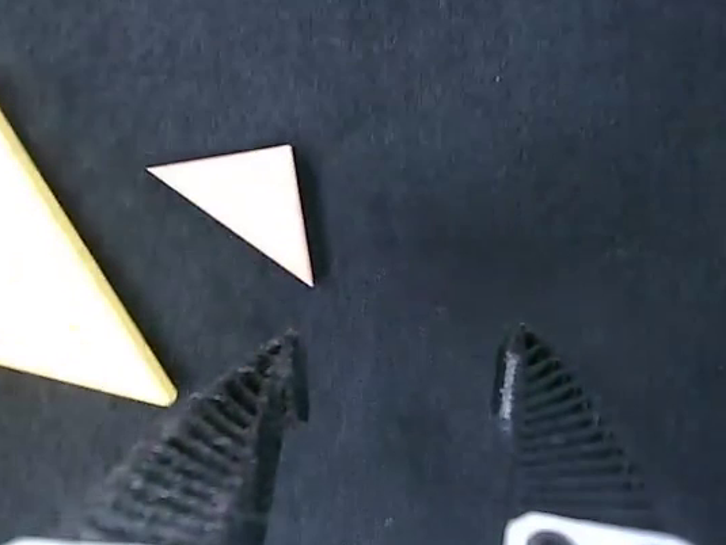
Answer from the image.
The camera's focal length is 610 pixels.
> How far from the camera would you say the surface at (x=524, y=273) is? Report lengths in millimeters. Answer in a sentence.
From the viewpoint of this photo, the surface at (x=524, y=273) is 162 millimetres away.
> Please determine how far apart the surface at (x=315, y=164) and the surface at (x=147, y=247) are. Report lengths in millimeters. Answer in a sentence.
The distance separating the surface at (x=315, y=164) and the surface at (x=147, y=247) is roughly 49 millimetres.
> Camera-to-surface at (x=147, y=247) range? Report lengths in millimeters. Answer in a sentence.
In camera coordinates, the surface at (x=147, y=247) has a depth of 160 millimetres.
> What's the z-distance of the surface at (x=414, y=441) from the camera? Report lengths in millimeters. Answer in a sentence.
Relative to the camera, the surface at (x=414, y=441) sits at a depth of 167 millimetres.
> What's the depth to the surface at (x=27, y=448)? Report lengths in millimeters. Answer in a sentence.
The estimated depth of the surface at (x=27, y=448) from the camera is 166 millimetres.
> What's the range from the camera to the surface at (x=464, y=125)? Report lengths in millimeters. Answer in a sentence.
Looking through the camera, the surface at (x=464, y=125) is about 158 millimetres away.
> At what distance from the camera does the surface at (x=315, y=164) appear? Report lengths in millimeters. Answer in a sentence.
In camera coordinates, the surface at (x=315, y=164) has a depth of 158 millimetres.
